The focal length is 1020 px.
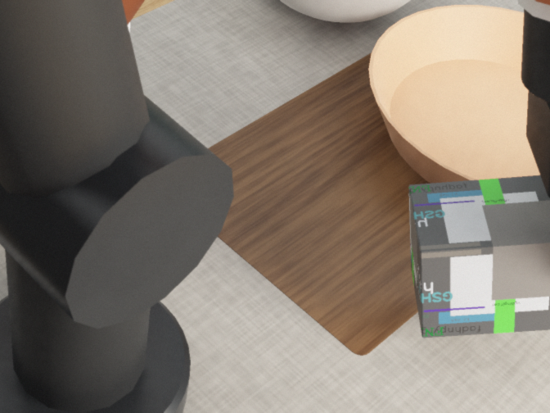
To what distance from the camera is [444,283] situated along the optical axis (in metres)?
0.641

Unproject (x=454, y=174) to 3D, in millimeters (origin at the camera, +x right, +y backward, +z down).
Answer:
(136, -774, -24)

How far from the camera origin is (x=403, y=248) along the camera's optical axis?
77.3cm

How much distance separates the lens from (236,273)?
733 millimetres

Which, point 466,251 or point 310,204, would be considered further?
point 310,204

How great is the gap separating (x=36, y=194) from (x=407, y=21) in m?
0.521

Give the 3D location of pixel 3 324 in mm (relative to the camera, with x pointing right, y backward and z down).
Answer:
(-169, -633, 73)

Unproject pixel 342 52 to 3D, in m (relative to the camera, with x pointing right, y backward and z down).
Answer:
(0.061, -0.928, -0.140)

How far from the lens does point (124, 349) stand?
0.573 m

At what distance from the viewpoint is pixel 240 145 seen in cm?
82.4

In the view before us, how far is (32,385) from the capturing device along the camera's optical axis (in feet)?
1.942

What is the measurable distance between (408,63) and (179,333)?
0.379 meters

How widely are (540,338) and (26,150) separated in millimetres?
441

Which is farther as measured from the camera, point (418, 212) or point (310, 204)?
point (310, 204)

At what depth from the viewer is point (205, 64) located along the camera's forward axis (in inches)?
34.97

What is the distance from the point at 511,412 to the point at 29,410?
31.6 centimetres

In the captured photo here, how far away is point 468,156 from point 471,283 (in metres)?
0.229

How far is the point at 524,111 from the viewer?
89.9 cm

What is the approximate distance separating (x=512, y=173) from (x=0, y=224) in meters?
0.489

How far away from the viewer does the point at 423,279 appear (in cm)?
64.0
